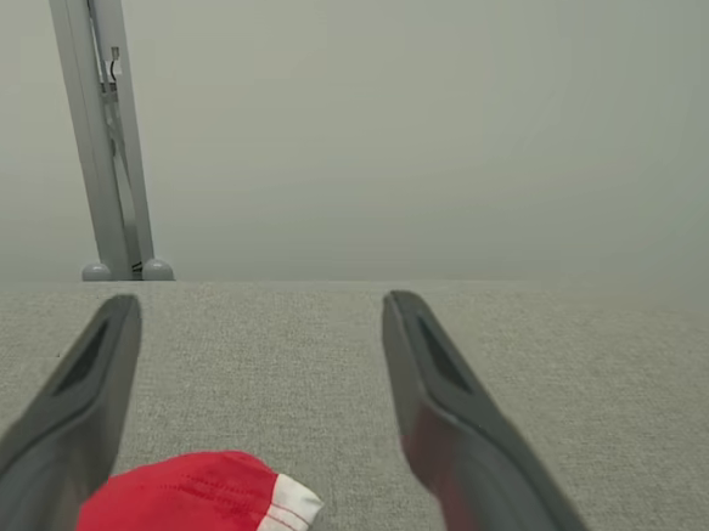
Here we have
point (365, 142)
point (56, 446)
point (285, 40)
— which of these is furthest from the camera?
point (365, 142)

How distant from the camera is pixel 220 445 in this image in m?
0.280

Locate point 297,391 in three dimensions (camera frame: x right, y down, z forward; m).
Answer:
(-0.032, 0.068, 0.323)

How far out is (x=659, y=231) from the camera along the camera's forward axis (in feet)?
2.450

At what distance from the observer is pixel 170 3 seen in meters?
0.599

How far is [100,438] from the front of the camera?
7.8 cm

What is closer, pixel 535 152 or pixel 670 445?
pixel 670 445

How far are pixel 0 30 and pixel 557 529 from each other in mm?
713

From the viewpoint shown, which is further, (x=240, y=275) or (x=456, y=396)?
(x=240, y=275)

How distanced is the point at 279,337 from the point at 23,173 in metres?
0.478

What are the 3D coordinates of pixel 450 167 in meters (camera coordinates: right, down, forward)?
(0.104, -0.110, 0.699)

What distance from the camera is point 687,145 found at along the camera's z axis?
2.295 ft

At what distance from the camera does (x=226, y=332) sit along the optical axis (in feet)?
1.231

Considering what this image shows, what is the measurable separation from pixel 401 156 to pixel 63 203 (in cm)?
40.7

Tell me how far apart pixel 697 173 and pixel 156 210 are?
2.006 ft

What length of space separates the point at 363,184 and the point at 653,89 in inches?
12.23

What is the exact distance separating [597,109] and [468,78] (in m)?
0.140

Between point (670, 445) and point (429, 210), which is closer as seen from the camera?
point (670, 445)

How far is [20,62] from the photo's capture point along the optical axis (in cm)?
60.5

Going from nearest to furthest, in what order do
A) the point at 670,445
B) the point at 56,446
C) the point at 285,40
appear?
the point at 56,446, the point at 670,445, the point at 285,40

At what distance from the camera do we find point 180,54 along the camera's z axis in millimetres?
623

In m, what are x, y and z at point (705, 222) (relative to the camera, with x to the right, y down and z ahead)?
(0.391, -0.048, 0.745)

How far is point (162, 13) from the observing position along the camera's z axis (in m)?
0.603
